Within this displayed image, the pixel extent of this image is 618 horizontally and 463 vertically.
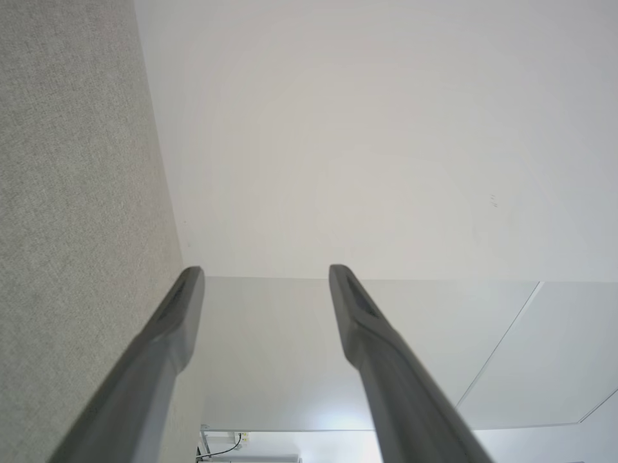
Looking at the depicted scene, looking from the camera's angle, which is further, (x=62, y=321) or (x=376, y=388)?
(x=62, y=321)

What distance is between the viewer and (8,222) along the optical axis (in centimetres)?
13.6

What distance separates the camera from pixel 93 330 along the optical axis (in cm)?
21.0

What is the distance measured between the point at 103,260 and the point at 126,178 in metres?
0.076

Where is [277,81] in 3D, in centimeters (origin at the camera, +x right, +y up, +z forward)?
(-4.6, 22.2, 45.7)

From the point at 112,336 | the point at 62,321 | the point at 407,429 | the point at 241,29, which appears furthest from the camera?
the point at 241,29

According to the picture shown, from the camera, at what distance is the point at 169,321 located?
78mm

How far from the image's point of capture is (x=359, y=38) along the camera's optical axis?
434 mm

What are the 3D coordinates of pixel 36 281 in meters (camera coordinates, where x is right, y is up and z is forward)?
(-0.150, -0.028, 0.156)

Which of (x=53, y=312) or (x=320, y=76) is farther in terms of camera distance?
(x=320, y=76)

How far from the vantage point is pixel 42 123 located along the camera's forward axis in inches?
6.14

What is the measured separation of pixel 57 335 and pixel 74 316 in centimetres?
1.7

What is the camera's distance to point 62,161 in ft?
0.568

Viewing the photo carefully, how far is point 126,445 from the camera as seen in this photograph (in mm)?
53

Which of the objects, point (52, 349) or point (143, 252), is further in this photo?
point (143, 252)

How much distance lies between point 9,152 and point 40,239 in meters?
0.049

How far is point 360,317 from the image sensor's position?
0.262 feet

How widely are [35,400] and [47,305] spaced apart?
53 mm

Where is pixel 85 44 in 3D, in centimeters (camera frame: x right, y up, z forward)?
(-15.4, 13.0, 19.4)

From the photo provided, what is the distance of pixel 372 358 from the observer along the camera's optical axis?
72 millimetres

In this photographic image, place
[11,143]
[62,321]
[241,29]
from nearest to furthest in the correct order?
[11,143], [62,321], [241,29]

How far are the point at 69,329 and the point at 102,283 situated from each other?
0.139 ft

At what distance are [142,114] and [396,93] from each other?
0.355 metres
